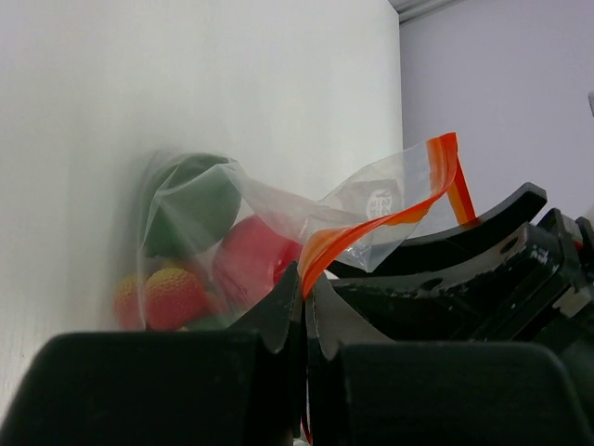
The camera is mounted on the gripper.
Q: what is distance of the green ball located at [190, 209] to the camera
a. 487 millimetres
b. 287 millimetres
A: b
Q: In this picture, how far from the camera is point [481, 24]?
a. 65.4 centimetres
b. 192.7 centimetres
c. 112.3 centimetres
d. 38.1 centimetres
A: a
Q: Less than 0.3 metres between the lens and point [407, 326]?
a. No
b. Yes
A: b
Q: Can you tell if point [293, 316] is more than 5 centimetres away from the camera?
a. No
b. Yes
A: b
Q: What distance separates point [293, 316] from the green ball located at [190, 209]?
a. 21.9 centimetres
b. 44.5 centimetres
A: a
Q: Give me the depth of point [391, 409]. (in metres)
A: 0.030 metres.
